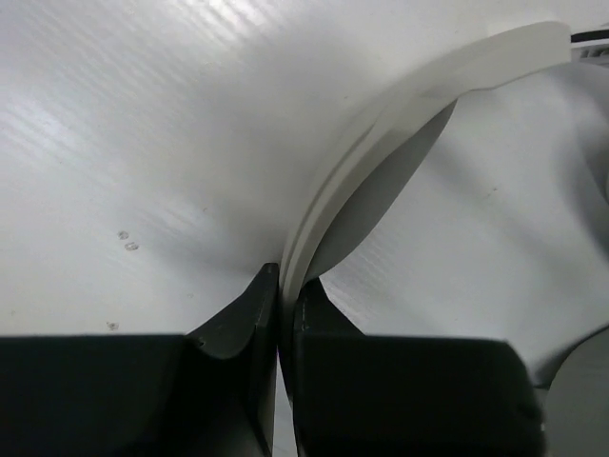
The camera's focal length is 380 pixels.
Measured in 3D, the distance from the headband at column 381, row 123 to the spot at pixel column 63, row 51 is 10 centimetres.
The headband at column 381, row 123 appears at a camera distance of 10 centimetres.
The spot at pixel column 13, row 341 lies at roughly 3 centimetres from the camera.
The z-distance from the camera to the spot at pixel column 551, row 318 is 17 centimetres.
